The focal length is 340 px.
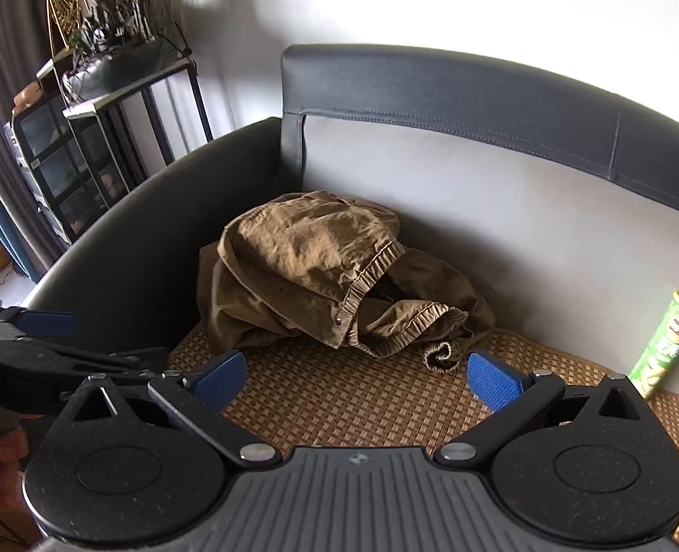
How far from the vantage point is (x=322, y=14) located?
1.652 ft

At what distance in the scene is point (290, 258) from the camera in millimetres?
454

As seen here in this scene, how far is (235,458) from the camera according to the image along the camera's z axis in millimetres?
57

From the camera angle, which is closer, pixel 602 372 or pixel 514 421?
pixel 514 421

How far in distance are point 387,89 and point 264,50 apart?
341mm

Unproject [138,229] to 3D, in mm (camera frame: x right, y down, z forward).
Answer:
(-318, -74, 473)

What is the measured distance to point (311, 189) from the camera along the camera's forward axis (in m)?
0.662

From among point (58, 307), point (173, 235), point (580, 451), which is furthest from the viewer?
point (173, 235)

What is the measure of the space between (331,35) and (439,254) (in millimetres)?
460

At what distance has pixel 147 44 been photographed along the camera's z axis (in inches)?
19.74

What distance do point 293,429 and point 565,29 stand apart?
696 millimetres

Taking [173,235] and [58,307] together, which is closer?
[58,307]

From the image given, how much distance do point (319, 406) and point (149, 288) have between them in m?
0.322

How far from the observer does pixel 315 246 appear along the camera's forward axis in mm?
444

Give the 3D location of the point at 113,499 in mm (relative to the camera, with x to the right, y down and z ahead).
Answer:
(-38, 37, 39)

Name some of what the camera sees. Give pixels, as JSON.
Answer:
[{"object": "crisp can", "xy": [665, 345]}]

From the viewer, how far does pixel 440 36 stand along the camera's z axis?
0.435 metres

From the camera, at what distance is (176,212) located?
20.38 inches
